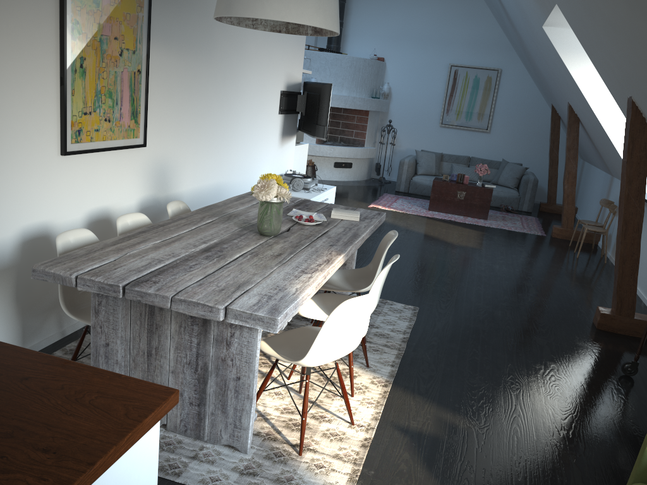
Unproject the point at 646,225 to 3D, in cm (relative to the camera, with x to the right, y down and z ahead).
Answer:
(340, -18, 589)

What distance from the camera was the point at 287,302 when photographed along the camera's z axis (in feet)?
7.64

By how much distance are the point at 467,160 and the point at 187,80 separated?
23.7 feet

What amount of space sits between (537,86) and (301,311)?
8.89 metres

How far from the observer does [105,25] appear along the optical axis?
3295 millimetres

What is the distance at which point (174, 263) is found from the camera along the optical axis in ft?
8.65

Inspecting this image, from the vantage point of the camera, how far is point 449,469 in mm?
2638

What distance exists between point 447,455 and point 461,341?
1434 millimetres

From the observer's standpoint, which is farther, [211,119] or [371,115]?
[371,115]

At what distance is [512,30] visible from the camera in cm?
893

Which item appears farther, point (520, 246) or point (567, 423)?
point (520, 246)

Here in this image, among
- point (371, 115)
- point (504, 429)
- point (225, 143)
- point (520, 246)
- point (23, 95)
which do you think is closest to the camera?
point (23, 95)

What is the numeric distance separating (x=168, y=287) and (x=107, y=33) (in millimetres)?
1834

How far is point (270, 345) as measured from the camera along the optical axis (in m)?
2.73

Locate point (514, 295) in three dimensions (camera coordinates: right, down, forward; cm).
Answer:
(180, 50, 527)

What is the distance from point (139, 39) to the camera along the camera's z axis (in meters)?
3.62

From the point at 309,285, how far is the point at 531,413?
1.63m

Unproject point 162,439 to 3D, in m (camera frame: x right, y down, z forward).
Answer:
(-0.75, 0.92, 2.61)

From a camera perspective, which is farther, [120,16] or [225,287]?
[120,16]

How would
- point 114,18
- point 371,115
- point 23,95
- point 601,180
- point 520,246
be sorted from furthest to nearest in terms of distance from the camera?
1. point 371,115
2. point 601,180
3. point 520,246
4. point 114,18
5. point 23,95

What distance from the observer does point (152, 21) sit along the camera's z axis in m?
3.77

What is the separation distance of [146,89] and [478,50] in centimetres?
837

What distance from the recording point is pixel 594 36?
4236mm
